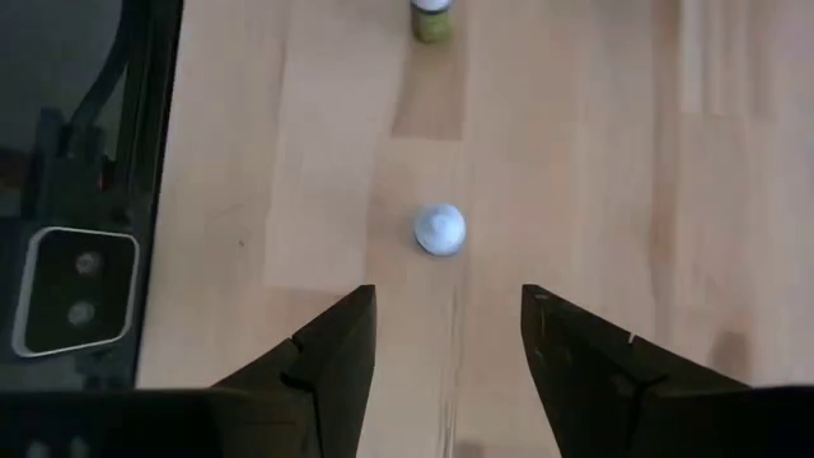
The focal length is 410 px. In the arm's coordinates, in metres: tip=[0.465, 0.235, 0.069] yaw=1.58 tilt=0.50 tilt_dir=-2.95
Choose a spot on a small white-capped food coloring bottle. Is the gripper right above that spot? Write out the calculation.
Small white-capped food coloring bottle: at (441, 229)
Where the gripper would land: (455, 295)
Error right in the picture: about -0.005 m
Error up in the picture: about 0.023 m
Picture right, in the arm's axes = (cos(yaw), sin(yaw)) = (cos(1.58), sin(1.58)) = (-0.009, 1.000)
Picture up, in the arm's axes = (-sin(yaw), cos(yaw)) = (-1.000, -0.009)
Move = error right * picture right + error up * picture up = -0.005 * (-0.009, 1.000) + 0.023 * (-1.000, -0.009) = (-0.023, -0.005) m
New position = tip + move = (0.465, 0.235) + (-0.023, -0.005) = (0.442, 0.230) m
Distance to move = sqrt((-0.023)^2 + (-0.005)^2) = 0.024 m
Lined up (within 0.02 m)? 0.024 >= 0.02, so no
